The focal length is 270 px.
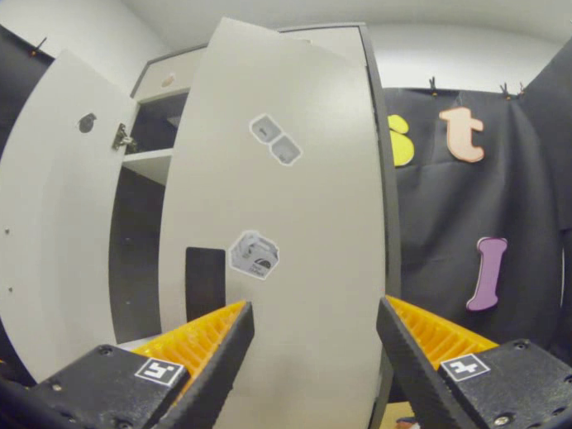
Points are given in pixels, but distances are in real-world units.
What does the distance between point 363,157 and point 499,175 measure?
2.524ft

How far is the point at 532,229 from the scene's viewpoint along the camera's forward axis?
62.5 cm

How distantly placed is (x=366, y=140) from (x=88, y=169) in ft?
1.541

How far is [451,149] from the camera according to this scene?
79.5cm

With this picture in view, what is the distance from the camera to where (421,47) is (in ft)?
3.111

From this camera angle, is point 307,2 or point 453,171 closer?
point 453,171

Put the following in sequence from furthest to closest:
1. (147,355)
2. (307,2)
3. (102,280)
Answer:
(307,2) > (102,280) > (147,355)

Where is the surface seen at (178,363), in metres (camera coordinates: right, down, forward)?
(-0.044, 0.068, 0.085)

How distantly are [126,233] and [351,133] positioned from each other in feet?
1.612

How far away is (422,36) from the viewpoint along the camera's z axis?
958mm

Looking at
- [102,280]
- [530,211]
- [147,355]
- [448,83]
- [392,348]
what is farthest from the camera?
[448,83]

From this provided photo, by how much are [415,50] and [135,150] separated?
1.314 metres

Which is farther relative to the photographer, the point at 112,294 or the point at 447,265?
the point at 447,265

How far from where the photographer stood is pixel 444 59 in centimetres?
89.4

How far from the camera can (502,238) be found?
2.214 ft

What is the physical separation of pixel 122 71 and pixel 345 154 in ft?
6.621

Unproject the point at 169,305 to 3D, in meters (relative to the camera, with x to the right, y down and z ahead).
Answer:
(-0.109, 0.097, 0.216)

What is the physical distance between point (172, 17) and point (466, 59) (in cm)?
207.3

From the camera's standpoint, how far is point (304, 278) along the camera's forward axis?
274 mm

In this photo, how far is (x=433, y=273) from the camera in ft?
2.460

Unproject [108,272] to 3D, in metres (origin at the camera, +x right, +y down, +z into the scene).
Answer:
(-0.356, 0.136, 0.431)

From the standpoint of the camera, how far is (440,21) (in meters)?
1.033

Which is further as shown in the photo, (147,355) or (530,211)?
(530,211)
